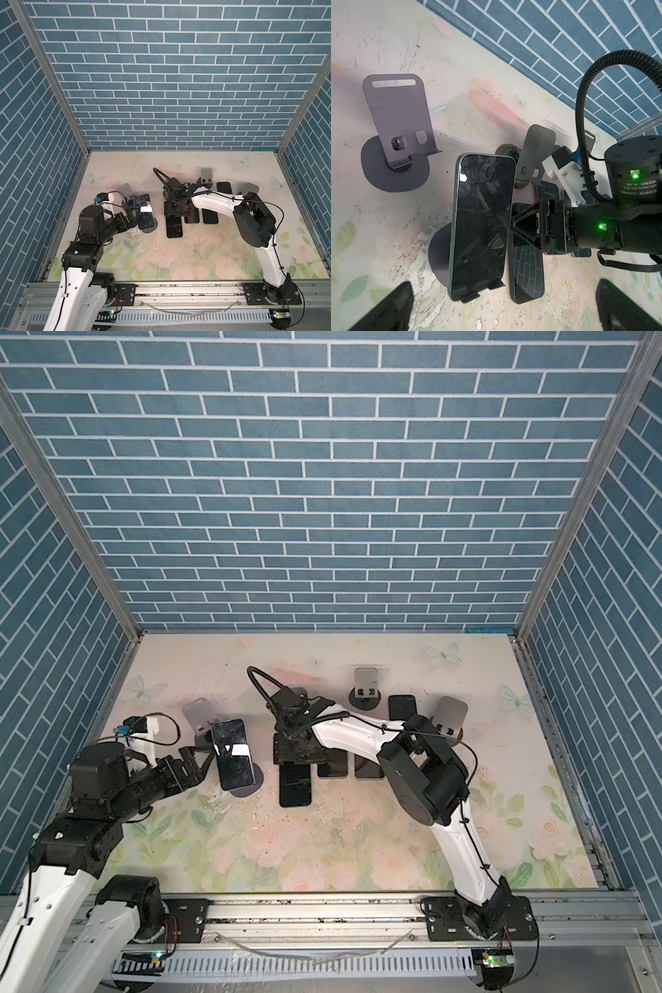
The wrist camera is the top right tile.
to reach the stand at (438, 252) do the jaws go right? No
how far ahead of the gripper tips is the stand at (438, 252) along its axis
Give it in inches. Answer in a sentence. Only counting the approach direction, the stand at (438, 252) is forward of the fingertip plane by 5 inches.
